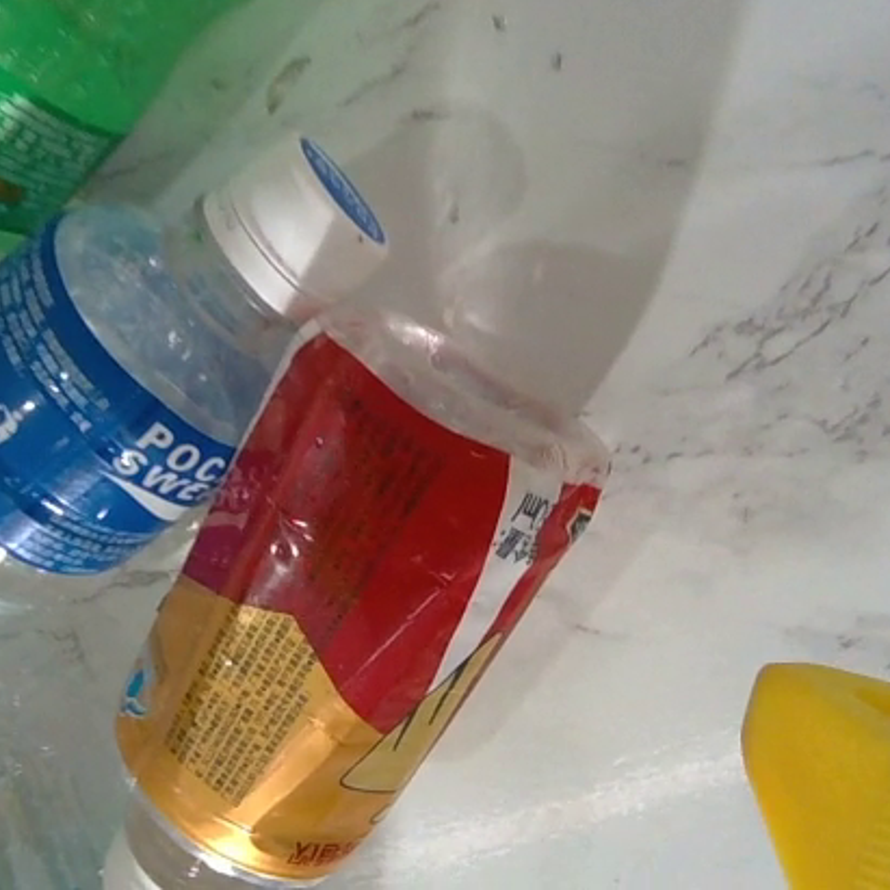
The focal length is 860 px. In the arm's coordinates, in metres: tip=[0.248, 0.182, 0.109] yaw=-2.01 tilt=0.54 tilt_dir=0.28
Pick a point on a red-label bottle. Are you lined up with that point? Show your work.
Red-label bottle: pixel (347, 609)
Going straight down, the gripper lands at: (424, 606)
Offset right in the picture ≈ -0.012 m
Offset up in the picture ≈ -0.002 m
Picture right, in the arm's axes = (cos(yaw), sin(yaw)) = (cos(-2.01), sin(-2.01)) = (-0.425, -0.905)
Picture up, in the arm's axes = (-sin(yaw), cos(yaw)) = (0.905, -0.425)
Move = offset right × picture right + offset up × picture up = -0.012 × (-0.425, -0.905) + (-0.002) × (0.905, -0.425) = (0.003, 0.012) m
Target = tip + move = (0.248, 0.182) + (0.003, 0.012) = (0.251, 0.194) m
Length of the move = √(0.003² + 0.012²) = 0.012 m
Lined up (within 0.02 m)? 0.012 < 0.02, so yes
